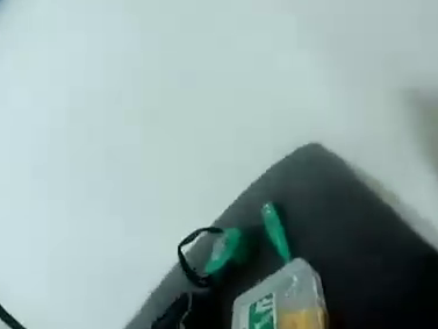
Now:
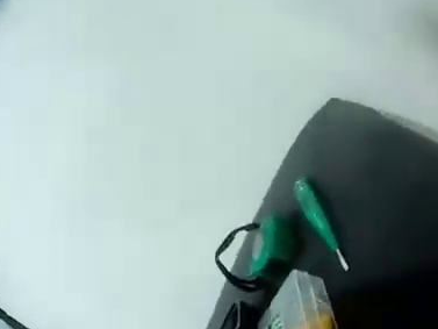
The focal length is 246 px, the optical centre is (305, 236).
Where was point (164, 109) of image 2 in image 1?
[159, 99]
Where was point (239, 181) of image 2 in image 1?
[200, 189]
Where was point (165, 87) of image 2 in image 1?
[168, 79]
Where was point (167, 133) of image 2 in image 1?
[153, 122]
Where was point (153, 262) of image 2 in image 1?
[98, 239]
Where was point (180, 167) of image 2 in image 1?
[152, 158]
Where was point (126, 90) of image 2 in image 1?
[134, 66]
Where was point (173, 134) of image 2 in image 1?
[158, 125]
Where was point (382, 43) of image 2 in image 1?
[368, 104]
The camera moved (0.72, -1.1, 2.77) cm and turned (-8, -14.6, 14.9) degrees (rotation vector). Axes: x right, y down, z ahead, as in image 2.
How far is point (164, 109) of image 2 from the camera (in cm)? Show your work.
In image 1: (159, 99)
Lens distortion: too large to triangulate
Estimated depth ≈ 28.9 cm
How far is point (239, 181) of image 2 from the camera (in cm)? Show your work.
In image 1: (200, 189)
Lens distortion: too large to triangulate
Estimated depth ≈ 39.0 cm
